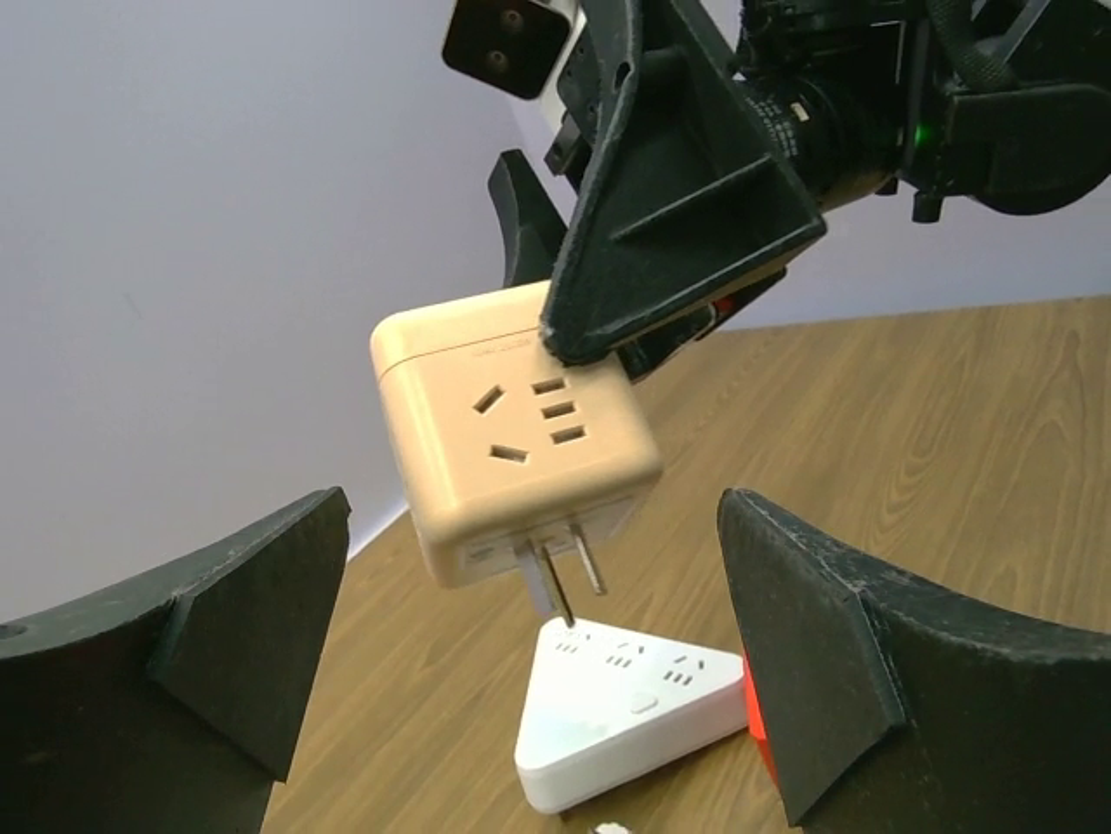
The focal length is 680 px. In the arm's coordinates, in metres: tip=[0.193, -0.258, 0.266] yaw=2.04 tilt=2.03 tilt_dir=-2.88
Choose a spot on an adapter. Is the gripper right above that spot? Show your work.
Adapter: pixel (512, 436)
Where the gripper would land: (533, 500)
Offset right in the image ≈ 0.000 m
Offset up in the image ≈ 0.009 m
Image right, in the arm's axes = (cos(yaw), sin(yaw)) = (cos(2.04), sin(2.04)) = (-0.452, 0.892)
Image up, in the arm's axes = (-sin(yaw), cos(yaw)) = (-0.892, -0.452)
Move = offset right × image right + offset up × image up = 0.000 × (-0.452, 0.892) + 0.009 × (-0.892, -0.452) = (-0.008, -0.004) m
Target = tip + move = (0.193, -0.258) + (-0.008, -0.004) = (0.185, -0.262) m
Distance to move = √((-0.008)² + (-0.004)²) = 0.009 m
Lined up (within 0.02 m)? 0.009 < 0.02, so yes
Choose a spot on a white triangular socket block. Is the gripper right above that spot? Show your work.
White triangular socket block: pixel (636, 697)
Where the gripper would land: (533, 500)
Offset right in the image ≈ -0.038 m, ignoring height (the point only appears right of the landing spot because of the viewpoint)
Offset up in the image ≈ 0.151 m, ignoring height (the point only appears below the landing spot because of the viewpoint)
Image right, in the arm's axes = (cos(yaw), sin(yaw)) = (cos(2.04), sin(2.04)) = (-0.452, 0.892)
Image up, in the arm's axes = (-sin(yaw), cos(yaw)) = (-0.892, -0.452)
Move = offset right × image right + offset up × image up = -0.038 × (-0.452, 0.892) + 0.151 × (-0.892, -0.452) = (-0.118, -0.102) m
Target = tip + move = (0.193, -0.258) + (-0.118, -0.102) = (0.075, -0.360) m
Distance to move = √((-0.118)² + (-0.102)²) = 0.156 m
Lined up (within 0.02 m)? 0.156 ≥ 0.02, so no
